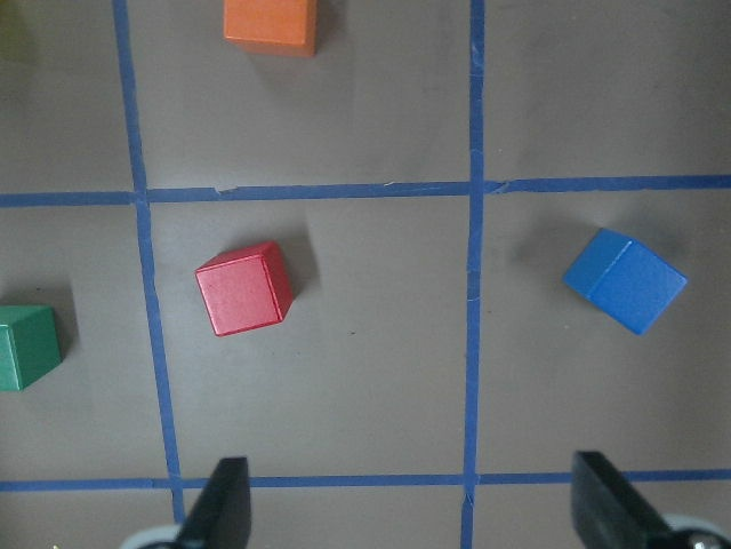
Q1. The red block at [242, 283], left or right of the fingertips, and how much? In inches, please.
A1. From here, 3.8 in to the left.

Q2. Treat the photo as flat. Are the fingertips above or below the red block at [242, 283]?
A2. The fingertips appear below the red block at [242, 283] in the photo.

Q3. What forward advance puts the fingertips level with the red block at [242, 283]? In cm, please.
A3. About 19.7 cm along the axis.

